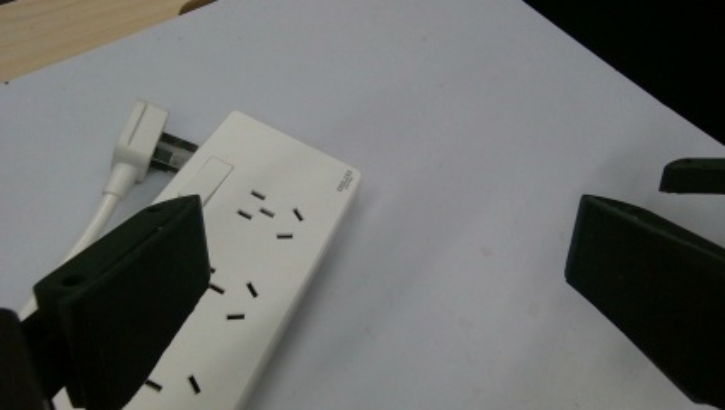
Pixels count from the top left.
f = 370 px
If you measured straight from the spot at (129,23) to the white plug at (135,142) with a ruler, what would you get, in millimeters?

165 mm.

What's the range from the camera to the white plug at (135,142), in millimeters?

185 mm.

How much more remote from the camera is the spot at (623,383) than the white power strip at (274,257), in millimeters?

32 mm.

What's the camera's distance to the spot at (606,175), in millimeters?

282 mm.

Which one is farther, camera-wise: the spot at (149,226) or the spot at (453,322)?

The spot at (453,322).

